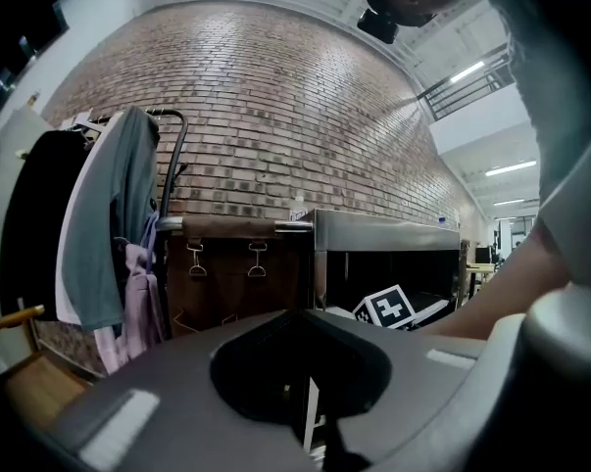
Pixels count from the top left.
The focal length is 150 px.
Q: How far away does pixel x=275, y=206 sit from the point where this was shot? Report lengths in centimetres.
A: 71.8 centimetres.
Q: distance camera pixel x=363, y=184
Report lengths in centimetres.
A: 93.8 centimetres.
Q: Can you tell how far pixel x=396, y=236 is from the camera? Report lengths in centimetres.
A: 31.5 centimetres.
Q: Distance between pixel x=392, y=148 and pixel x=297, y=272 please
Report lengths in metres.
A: 1.555 metres.
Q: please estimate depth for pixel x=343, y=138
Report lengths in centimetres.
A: 91.7 centimetres.
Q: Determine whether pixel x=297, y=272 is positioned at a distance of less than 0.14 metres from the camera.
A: No.
